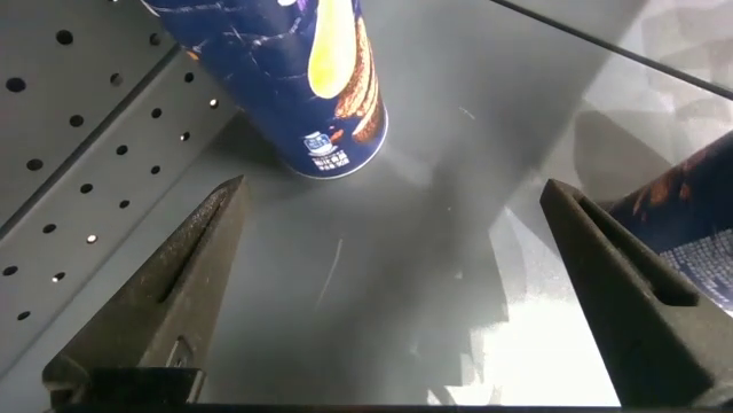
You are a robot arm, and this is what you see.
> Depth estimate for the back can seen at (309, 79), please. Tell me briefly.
The depth is 5.3 inches.
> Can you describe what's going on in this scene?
Two dark blue printed cylindrical containers, one near the top and one cut off at the right edge, are on a smooth grey shelf. A grey panel with rows of small holes runs along the left side, and bright light reflects off the surface at the lower right. The two dark jaws of a gripper reach in from the bottom, open and with nothing held between them.
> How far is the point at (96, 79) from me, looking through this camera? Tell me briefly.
About 6.2 inches.
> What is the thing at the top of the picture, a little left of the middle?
It's a dark blue cylindrical can with food pictures printed on it.
